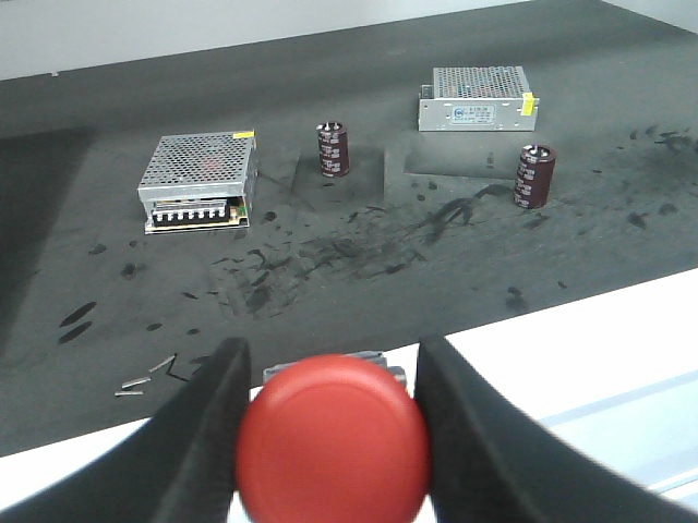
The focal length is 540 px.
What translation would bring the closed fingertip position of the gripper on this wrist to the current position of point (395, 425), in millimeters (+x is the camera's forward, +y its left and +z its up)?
(-35, -9, 0)

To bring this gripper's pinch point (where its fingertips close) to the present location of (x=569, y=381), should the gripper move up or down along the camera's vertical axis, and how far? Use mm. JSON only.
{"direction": "down", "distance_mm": 55}

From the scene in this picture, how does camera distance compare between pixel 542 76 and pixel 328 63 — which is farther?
pixel 328 63

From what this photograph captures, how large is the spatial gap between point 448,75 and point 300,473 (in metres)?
0.637

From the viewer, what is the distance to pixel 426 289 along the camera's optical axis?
0.415 m

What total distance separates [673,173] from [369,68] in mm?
435

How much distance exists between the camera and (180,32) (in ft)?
2.932

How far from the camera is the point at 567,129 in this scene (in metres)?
0.607

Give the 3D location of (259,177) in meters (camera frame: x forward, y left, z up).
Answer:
(0.570, 0.081, 0.064)

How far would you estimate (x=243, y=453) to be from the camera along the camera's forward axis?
0.075 metres

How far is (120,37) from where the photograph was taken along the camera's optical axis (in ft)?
2.865

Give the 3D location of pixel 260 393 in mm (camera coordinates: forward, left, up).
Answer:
(93, 13, -27)

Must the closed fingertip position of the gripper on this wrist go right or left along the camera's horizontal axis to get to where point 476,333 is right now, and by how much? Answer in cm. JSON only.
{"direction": "right", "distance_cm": 8.9}

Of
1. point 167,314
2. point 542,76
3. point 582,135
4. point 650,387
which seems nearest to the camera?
point 650,387

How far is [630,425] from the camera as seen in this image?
1.006 feet

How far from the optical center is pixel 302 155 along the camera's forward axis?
0.602 metres

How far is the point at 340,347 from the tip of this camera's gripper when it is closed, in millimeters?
257

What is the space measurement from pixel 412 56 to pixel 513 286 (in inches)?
20.55

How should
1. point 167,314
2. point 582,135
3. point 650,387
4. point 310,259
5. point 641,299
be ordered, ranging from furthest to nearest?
point 582,135 > point 310,259 > point 167,314 > point 641,299 > point 650,387

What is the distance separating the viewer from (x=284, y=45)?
91.2 cm

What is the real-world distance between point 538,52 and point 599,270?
0.497m

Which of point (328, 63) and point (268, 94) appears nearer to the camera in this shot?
point (268, 94)

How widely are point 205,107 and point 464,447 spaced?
708 millimetres

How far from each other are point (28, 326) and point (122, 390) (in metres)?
0.111

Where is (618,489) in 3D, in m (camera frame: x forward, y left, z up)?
(0.061, -0.031, -0.028)

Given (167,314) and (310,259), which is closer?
(167,314)

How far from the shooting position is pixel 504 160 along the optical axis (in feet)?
1.842
